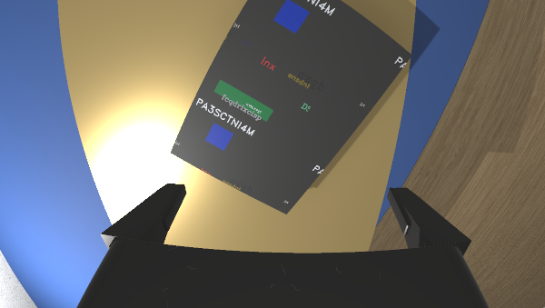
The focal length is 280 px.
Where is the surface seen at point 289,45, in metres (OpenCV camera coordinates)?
(0.013, -0.087, 0.207)

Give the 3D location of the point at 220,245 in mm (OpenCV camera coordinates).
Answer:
(-72, 124, 359)

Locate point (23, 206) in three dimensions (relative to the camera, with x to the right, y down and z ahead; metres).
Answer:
(-0.498, 0.104, 0.385)

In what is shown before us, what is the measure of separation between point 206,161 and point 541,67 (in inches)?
63.68

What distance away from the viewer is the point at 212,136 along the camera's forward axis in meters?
0.25

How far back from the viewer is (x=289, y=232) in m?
0.34

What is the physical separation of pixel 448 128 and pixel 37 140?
4.637 feet

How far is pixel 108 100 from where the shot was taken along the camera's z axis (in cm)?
27.0

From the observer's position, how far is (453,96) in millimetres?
1023

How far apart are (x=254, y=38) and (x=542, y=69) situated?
1.59m

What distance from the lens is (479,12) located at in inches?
7.57

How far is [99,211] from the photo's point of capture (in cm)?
35.6

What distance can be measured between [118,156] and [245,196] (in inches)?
6.49

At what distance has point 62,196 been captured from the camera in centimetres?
35.1

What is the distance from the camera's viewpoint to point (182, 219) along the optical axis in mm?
342

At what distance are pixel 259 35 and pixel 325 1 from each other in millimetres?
59

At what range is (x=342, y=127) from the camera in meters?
0.24

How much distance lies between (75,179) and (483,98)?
4.836ft
